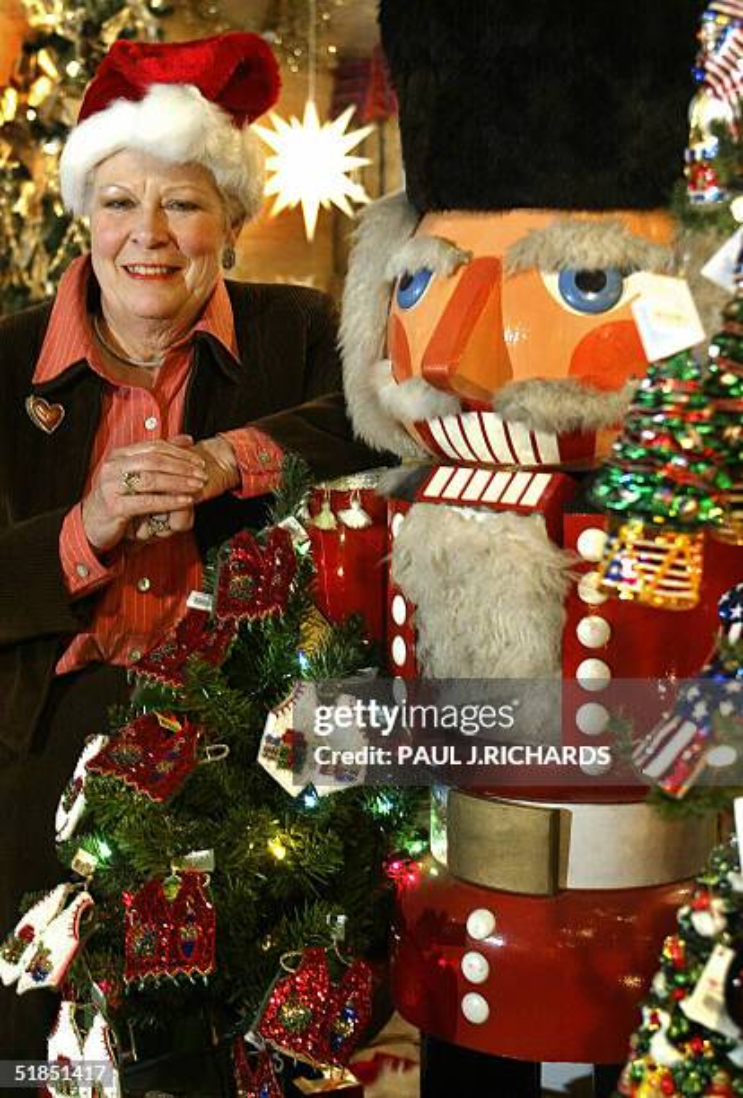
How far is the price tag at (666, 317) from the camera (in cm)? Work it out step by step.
Endpoints: (641, 271), (670, 357)
Actual size ≈ 5.8 cm
Apparent size = √((670 - 641)² + (357 - 271)²) = 91 px
Focal length ≈ 1490 px
Distance from the camera = focal length × actual size / apparent size = 1490 × 5.8 / 91 = 95.0 cm
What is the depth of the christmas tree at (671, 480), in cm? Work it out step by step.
Endpoints: (700, 360), (622, 599)
Actual size ≈ 15.9 cm
Apparent size = √((700 - 622)² + (599 - 360)²) = 251 px
Distance from the camera = focal length × actual size / apparent size = 1490 × 15.9 / 251 = 94.4 cm
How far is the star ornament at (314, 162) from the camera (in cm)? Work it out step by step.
Endpoints: (309, 100), (309, 242)
Actual size ≈ 26.1 cm
Apparent size = 242 - 100 = 142 px
Distance from the camera = focal length × actual size / apparent size = 1490 × 26.1 / 142 = 273.9 cm
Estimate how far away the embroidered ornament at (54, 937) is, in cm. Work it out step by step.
Endpoints: (82, 890), (33, 990)
Actual size ≈ 10.4 cm
Apparent size = √((82 - 33)² + (990 - 890)²) = 111 px
Distance from the camera = focal length × actual size / apparent size = 1490 × 10.4 / 111 = 139.6 cm
